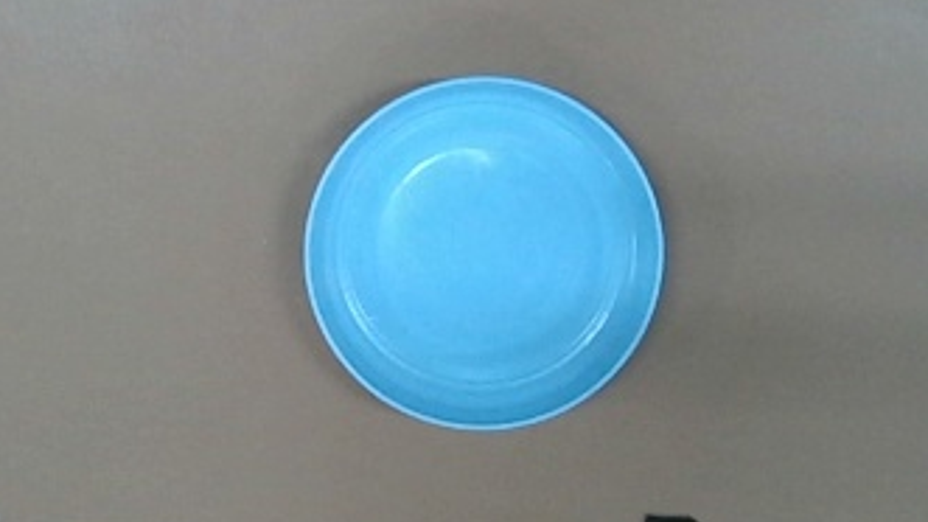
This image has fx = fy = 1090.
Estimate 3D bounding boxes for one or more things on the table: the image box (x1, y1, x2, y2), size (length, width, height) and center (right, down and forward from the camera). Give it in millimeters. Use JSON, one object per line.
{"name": "blue plate", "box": [306, 76, 664, 429], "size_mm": [194, 194, 21], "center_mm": [11, -5, 627]}

